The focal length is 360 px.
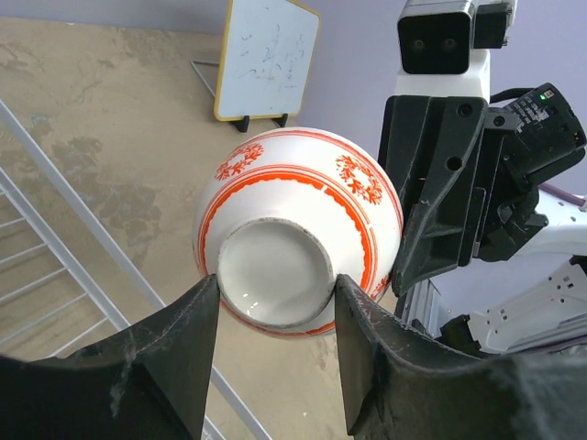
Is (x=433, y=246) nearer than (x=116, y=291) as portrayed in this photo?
Yes

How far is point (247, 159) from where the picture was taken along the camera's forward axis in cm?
16.2

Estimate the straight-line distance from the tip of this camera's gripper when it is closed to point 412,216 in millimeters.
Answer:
80

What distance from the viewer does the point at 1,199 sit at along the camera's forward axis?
0.321 metres

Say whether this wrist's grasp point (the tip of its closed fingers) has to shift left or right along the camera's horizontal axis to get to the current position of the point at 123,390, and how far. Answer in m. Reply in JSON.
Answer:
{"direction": "left", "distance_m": 0.021}

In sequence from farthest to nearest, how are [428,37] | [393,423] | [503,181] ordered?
[503,181], [428,37], [393,423]

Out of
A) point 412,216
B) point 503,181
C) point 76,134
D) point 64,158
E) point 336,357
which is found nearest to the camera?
point 412,216

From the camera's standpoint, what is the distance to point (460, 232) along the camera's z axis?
213 mm

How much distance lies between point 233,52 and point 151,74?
13.4 cm

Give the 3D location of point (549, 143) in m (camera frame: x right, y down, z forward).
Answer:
(0.184, -0.058, 0.257)

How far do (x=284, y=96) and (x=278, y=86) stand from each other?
3.9 centimetres

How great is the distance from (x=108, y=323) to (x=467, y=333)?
550 millimetres

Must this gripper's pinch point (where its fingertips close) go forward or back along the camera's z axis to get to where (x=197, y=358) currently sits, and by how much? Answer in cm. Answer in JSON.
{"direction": "back", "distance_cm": 4.3}

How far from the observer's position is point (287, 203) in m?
0.142

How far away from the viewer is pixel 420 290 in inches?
34.19

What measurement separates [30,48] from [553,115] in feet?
1.800

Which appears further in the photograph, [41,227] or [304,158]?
[41,227]

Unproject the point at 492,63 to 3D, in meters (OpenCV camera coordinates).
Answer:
(0.375, -0.307, 0.679)

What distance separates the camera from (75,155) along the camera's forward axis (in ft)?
1.300

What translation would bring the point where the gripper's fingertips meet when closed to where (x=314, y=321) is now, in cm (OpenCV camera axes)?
(1.5, 1.8, 0.7)

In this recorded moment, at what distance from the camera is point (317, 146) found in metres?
0.162

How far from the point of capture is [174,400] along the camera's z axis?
0.278ft

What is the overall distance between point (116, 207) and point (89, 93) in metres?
0.169

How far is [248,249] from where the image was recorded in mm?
141

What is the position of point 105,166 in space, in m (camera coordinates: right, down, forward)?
(-0.227, -0.067, 0.417)

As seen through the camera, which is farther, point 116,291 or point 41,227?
point 116,291

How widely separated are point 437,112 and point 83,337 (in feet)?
1.105
